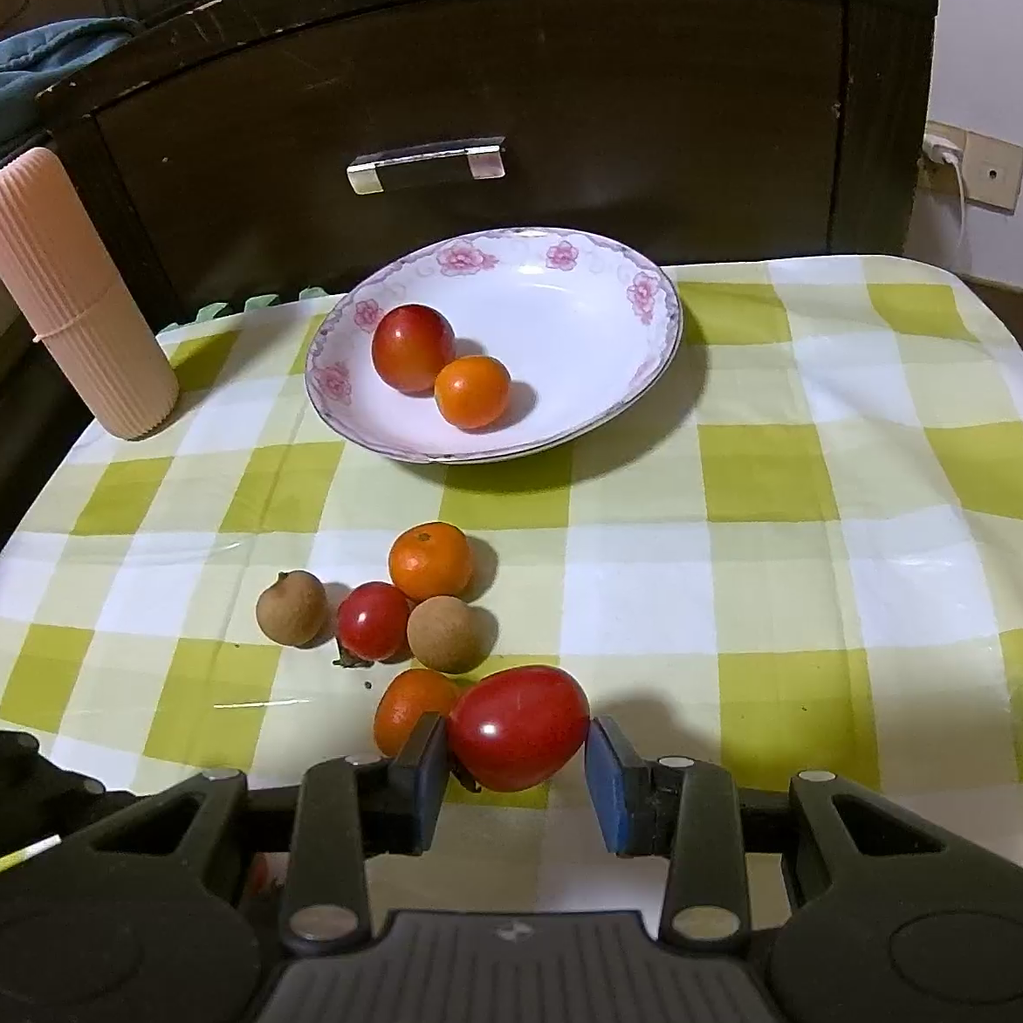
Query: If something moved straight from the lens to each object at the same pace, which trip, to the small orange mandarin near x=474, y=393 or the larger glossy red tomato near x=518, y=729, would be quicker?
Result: the larger glossy red tomato
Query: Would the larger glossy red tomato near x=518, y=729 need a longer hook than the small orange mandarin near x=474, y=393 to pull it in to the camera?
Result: no
